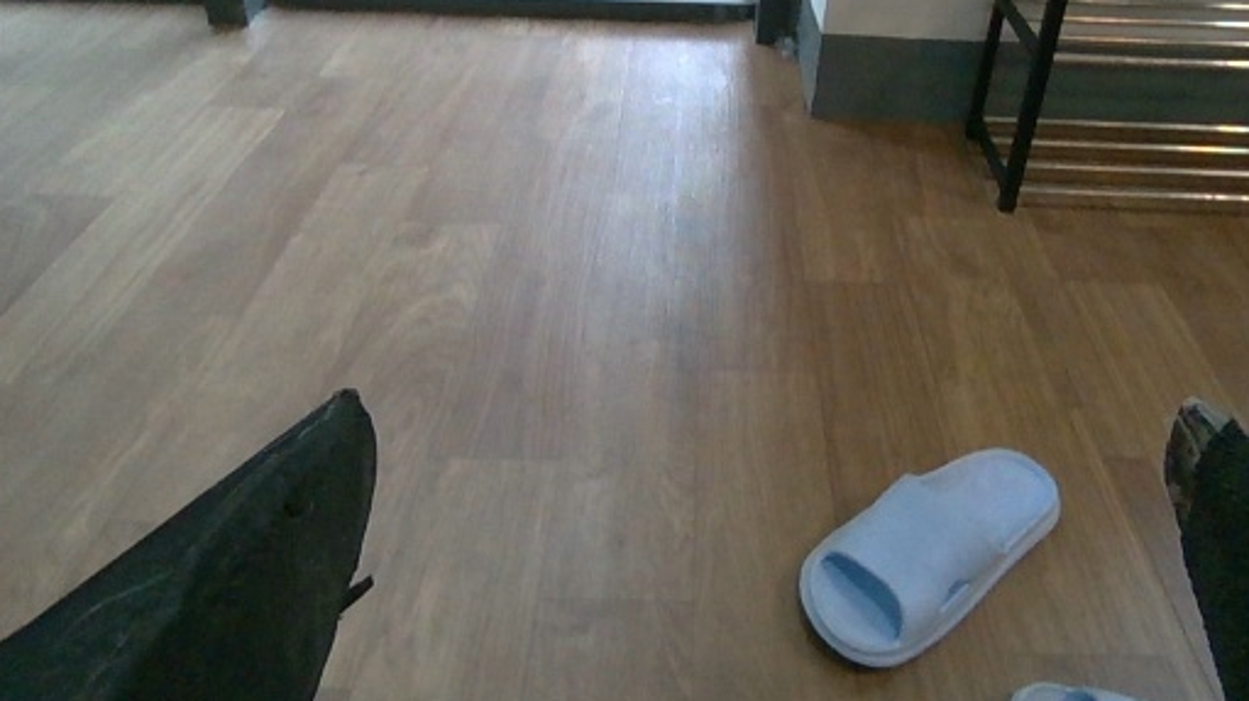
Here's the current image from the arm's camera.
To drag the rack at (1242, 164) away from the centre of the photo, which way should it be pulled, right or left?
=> Right.
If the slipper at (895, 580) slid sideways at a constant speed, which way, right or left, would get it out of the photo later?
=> Left.
